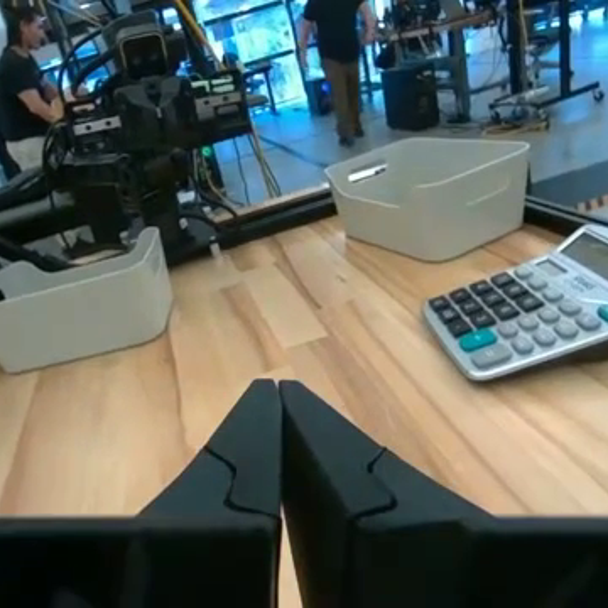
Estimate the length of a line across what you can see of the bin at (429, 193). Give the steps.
Real span ~ 20.0 cm
Edge pixels: (334, 195), (524, 203)
Span in pixels = sqrt((524 - 334)**2 + (203 - 195)**2) = 190 px
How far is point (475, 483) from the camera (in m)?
0.29
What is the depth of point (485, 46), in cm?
467.6
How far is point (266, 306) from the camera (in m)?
0.55
